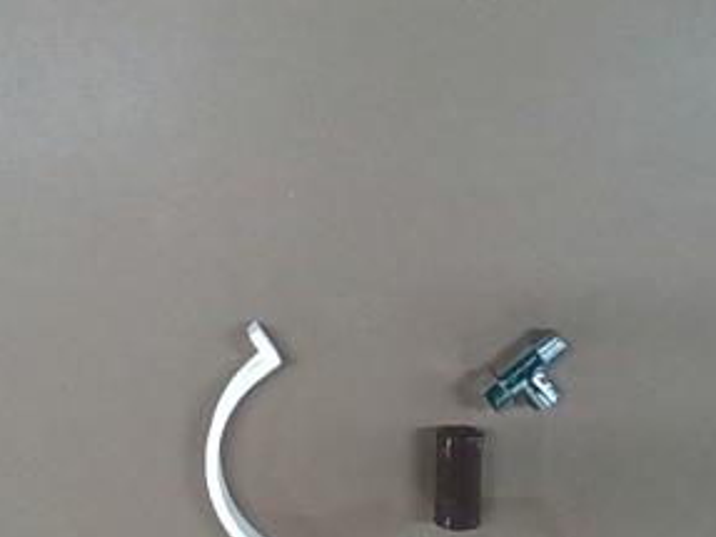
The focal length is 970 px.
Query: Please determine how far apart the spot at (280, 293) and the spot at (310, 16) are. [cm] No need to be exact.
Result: It's about 17 cm.
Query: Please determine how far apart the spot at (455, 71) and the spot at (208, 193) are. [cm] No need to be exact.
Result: It's about 17 cm.
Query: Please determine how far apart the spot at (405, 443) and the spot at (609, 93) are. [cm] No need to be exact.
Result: It's about 25 cm.
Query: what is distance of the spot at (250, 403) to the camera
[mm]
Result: Around 610 mm.
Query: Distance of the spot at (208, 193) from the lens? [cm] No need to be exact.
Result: Its depth is about 60 cm.
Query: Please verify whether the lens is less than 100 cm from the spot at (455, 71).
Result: Yes.
